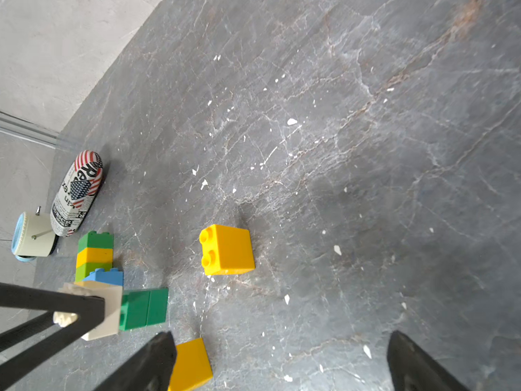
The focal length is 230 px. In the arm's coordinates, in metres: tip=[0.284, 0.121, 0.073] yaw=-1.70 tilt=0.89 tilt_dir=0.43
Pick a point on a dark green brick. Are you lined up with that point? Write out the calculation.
Dark green brick: at (158, 307)
Going straight down, the gripper lands at: (341, 319)
Offset right in the image ≈ -0.188 m
Offset up in the image ≈ -0.005 m (measured in the arm's xy plane; from this camera angle, the point appears above the landing spot)
Image right, in the arm's axes = (cos(yaw), sin(yaw)) = (cos(-1.70), sin(-1.70)) = (-0.129, -0.992)
Image up, in the arm's axes = (-sin(yaw), cos(yaw)) = (0.992, -0.129)
Move = offset right · image right + offset up · image up = -0.188 · (-0.129, -0.992) + (-0.005) · (0.992, -0.129) = (0.019, 0.187) m
New position = tip + move = (0.284, 0.121) + (0.019, 0.187) = (0.303, 0.308) m
Distance to move = √(0.019² + 0.187²) = 0.188 m
Lined up (within 0.02 m)? 0.188 ≥ 0.02, so no
